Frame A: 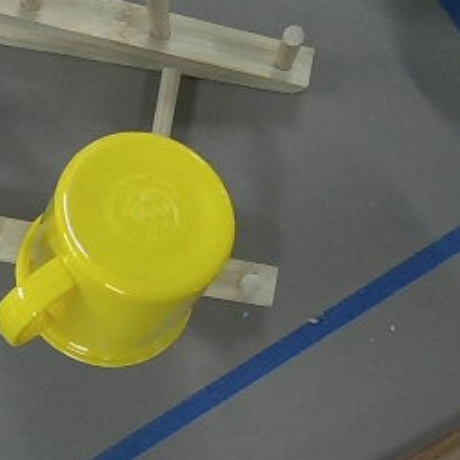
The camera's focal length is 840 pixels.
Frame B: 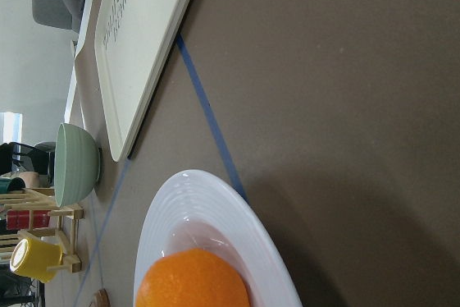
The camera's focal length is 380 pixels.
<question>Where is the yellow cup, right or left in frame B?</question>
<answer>left</answer>
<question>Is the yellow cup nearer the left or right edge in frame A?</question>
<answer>left</answer>
